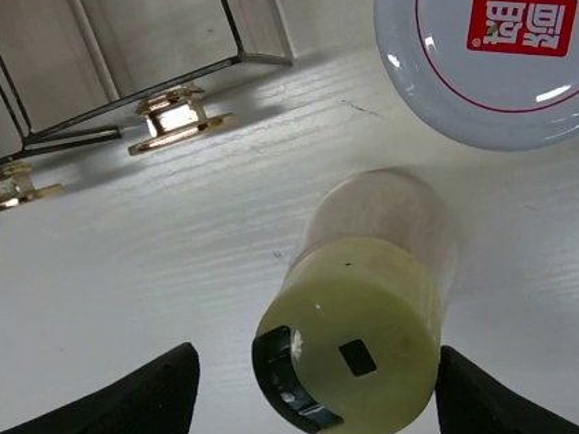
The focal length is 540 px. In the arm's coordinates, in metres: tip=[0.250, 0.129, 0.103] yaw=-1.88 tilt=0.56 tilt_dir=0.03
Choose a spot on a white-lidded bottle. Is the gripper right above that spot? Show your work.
White-lidded bottle: at (346, 345)
Spot straight below the gripper: (314, 356)
Gap right in the image ≈ 0.012 m
Gap up in the image ≈ 0.012 m
Image right, in the arm's axes = (cos(yaw), sin(yaw)) = (cos(-1.88), sin(-1.88)) = (-0.304, -0.953)
Image up, in the arm's axes = (-sin(yaw), cos(yaw)) = (0.953, -0.304)
Move = gap right × image right + gap up × image up = 0.012 × (-0.304, -0.953) + 0.012 × (0.953, -0.304) = (0.008, -0.015) m
New position = tip + move = (0.250, 0.129) + (0.008, -0.015) = (0.258, 0.114) m
Length of the move = √(0.008² + (-0.015)²) = 0.017 m
Lined up (within 0.02 m)? 0.017 < 0.02, so yes
